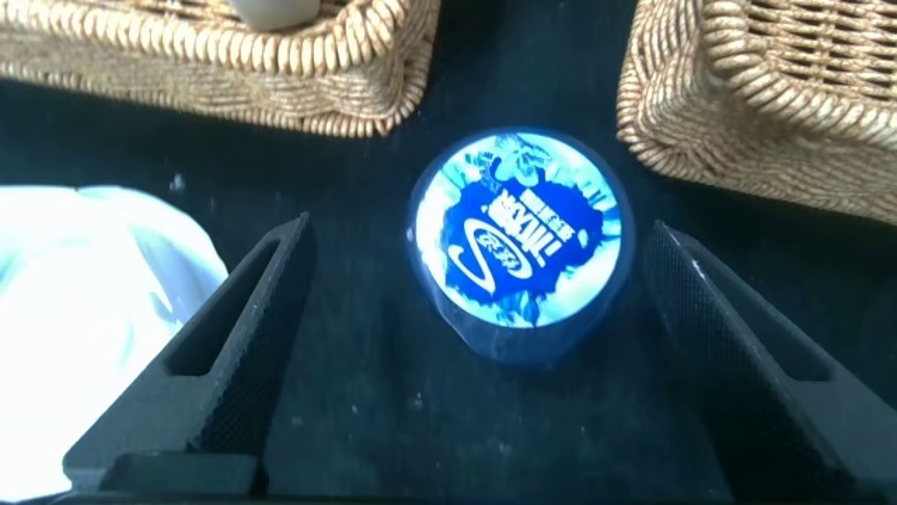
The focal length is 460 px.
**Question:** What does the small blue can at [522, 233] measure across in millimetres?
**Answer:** roughly 43 millimeters

